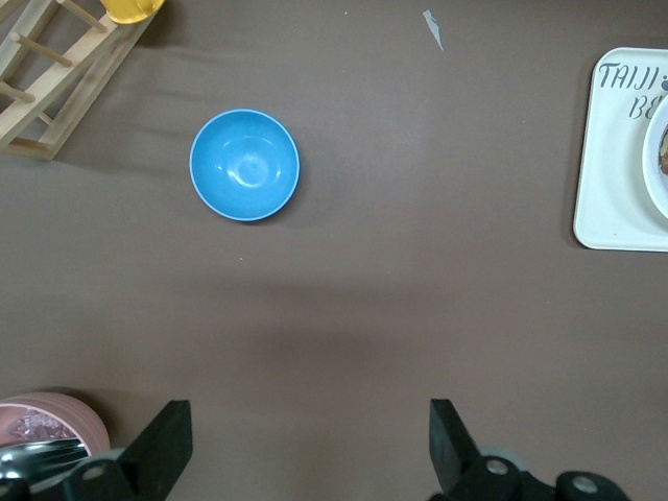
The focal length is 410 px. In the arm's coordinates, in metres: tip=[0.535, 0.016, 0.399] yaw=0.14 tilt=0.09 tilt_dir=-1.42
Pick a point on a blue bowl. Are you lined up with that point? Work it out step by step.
Blue bowl: pixel (244, 157)
Going straight down, the gripper lands at: (329, 249)
Error right in the picture ≈ -0.109 m
Error up in the picture ≈ 0.127 m
Picture right, in the arm's axes = (cos(yaw), sin(yaw)) = (cos(0.14), sin(0.14)) = (0.990, 0.140)
Picture up, in the arm's axes = (-sin(yaw), cos(yaw)) = (-0.140, 0.990)
Move = error right × picture right + error up × picture up = -0.109 × (0.990, 0.140) + 0.127 × (-0.140, 0.990) = (-0.126, 0.110) m
New position = tip + move = (0.535, 0.016) + (-0.126, 0.110) = (0.409, 0.126) m
Distance to move = √((-0.126)² + 0.110²) = 0.167 m
Lined up (within 0.02 m)? 0.167 ≥ 0.02, so no
